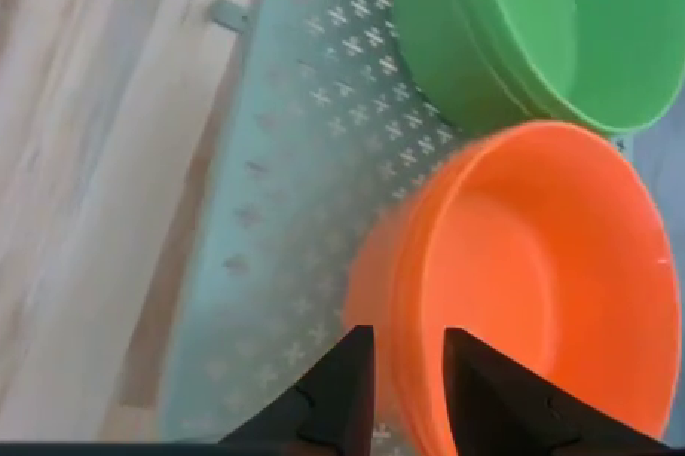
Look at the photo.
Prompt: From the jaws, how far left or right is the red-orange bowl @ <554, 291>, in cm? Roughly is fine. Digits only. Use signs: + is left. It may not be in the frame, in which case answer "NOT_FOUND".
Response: -7

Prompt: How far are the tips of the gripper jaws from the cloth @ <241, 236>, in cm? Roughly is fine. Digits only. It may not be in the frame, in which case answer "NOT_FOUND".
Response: NOT_FOUND

